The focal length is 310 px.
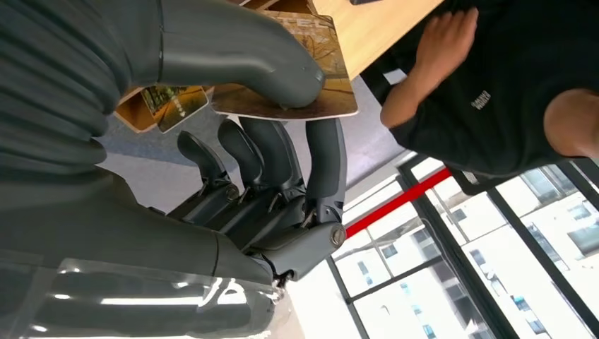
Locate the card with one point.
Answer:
(332, 96)

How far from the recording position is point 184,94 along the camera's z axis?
271 millimetres
